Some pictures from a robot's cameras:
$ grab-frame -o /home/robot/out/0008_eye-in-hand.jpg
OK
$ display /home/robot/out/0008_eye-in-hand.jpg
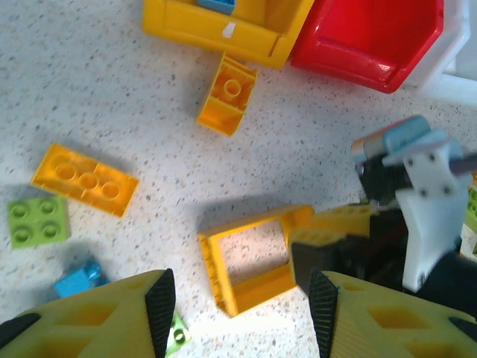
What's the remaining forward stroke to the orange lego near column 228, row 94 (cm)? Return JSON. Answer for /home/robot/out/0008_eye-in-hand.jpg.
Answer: {"value_cm": 16.0}
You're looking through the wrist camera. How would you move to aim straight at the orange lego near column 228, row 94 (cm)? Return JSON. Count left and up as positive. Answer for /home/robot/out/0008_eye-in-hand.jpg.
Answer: {"left_cm": 1.2, "up_cm": 2.9}
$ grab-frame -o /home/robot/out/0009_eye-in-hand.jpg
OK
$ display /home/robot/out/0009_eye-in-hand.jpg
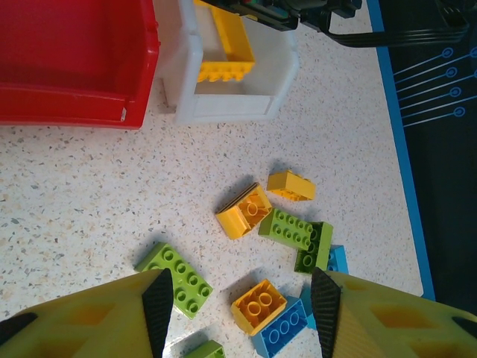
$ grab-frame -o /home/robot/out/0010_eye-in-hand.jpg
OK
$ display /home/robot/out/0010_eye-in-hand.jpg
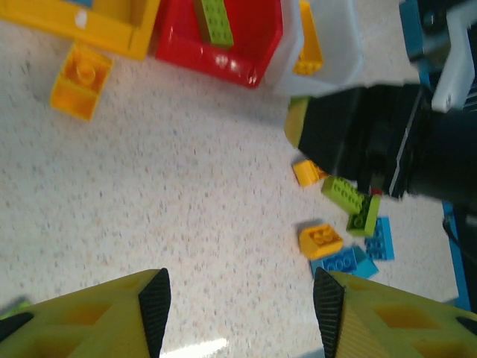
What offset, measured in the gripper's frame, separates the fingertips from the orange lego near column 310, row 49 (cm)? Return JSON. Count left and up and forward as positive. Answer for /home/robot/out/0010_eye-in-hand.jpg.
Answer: {"left_cm": -9.4, "up_cm": 5.0, "forward_cm": 38.5}
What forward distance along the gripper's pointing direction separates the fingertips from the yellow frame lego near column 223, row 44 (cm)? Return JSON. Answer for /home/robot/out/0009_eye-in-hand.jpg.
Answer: {"value_cm": 28.5}
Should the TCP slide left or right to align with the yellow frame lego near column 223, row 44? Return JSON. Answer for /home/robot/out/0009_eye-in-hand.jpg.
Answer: {"value": "left"}
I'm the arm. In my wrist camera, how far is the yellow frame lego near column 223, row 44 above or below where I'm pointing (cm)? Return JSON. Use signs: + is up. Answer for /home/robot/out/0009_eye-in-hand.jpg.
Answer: {"up_cm": 6.0}
